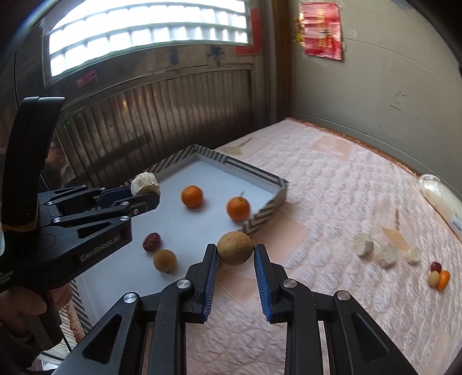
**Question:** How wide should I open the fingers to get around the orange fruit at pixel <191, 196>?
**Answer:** 3.2 centimetres

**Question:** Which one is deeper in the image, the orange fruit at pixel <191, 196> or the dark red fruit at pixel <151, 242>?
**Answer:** The orange fruit

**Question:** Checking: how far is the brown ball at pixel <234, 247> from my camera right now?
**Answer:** 11.0 centimetres

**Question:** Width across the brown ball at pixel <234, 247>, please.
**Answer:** 2.4 centimetres

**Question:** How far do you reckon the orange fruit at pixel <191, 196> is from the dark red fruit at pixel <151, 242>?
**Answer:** 8.9 centimetres

